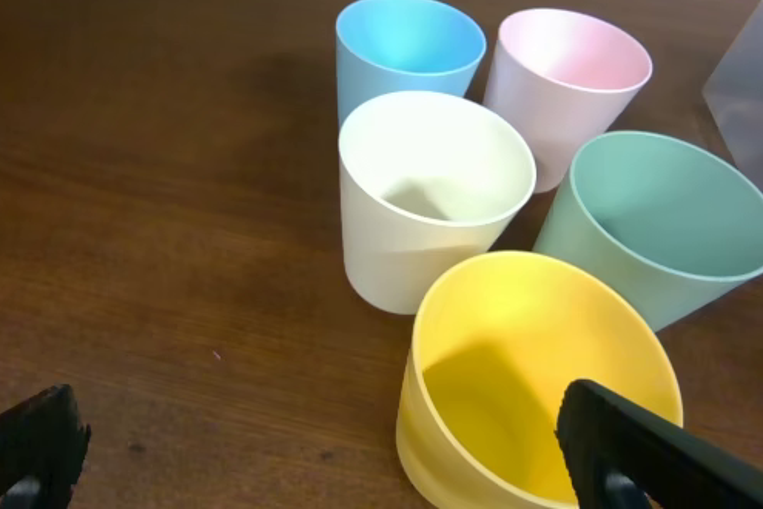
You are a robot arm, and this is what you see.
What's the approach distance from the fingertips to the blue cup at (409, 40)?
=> About 0.233 meters
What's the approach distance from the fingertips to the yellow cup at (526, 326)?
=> About 0.079 meters
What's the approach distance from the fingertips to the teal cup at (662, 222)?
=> About 0.138 meters
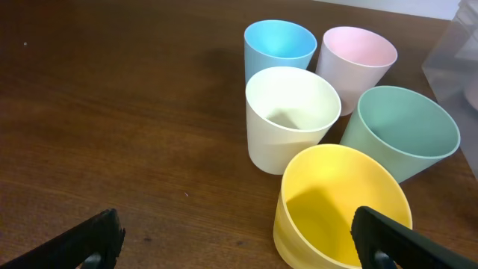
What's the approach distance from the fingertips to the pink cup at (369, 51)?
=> About 0.221 meters
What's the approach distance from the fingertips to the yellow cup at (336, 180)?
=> About 0.079 meters
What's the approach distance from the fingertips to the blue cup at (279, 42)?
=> About 0.233 meters
